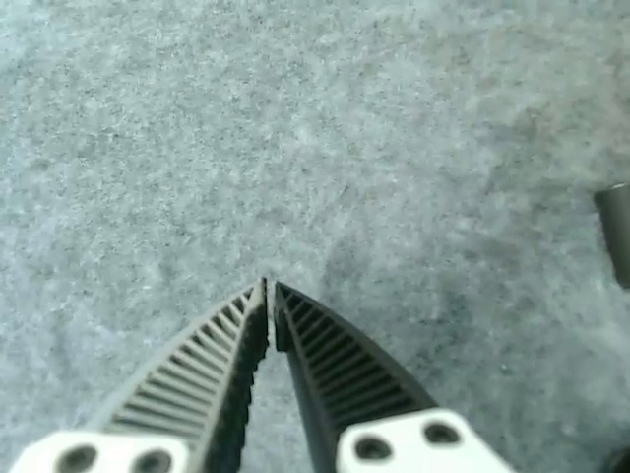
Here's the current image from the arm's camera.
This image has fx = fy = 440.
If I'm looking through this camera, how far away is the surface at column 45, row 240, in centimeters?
About 17 centimeters
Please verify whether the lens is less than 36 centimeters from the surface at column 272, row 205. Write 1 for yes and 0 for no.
1
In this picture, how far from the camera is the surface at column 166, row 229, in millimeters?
About 167 millimeters
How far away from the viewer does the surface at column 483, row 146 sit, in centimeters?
About 16 centimeters
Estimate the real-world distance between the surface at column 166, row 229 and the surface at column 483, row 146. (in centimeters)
About 12 centimeters
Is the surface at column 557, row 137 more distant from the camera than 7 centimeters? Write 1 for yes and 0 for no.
1
